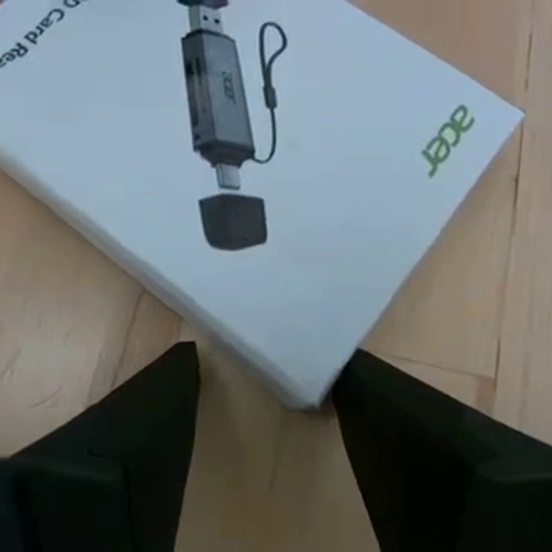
Gripper vs the white box at pixel x=54, y=86 in the camera picture: move up or move down to point straight at it? Return JSON.
Answer:
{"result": "up"}
The white box at pixel x=54, y=86, relative to the gripper: left side or right side? Return JSON.
Answer:
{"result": "left"}
How far forward must the end effector still travel before its fingertips draw even with the white box at pixel x=54, y=86? (in meters) Return JSON.
Answer:
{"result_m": 0.015}
